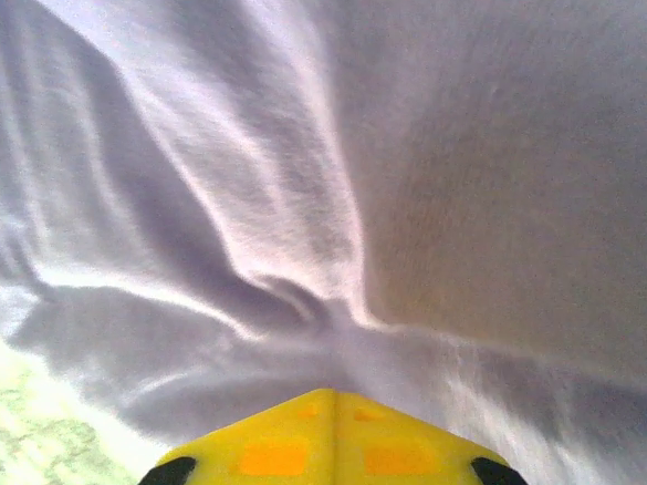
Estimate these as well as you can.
By how much does the camera's distance to pixel (10,167) exceed its distance to pixel (200,169)? Tell me briefly.
0.033 meters behind.
In terms of distance to the camera, which is greater: pixel (248,357) or pixel (446,254)? Answer in a sentence.
Pixel (248,357), it's more distant.
Could you estimate how much farther pixel (56,336) is from the camera than pixel (87,105)? Tell me briefly.
0.038 meters farther.
In this picture, how far from the camera is pixel (463,177)? Tell me briefly.
Somewhere near 0.095 meters.
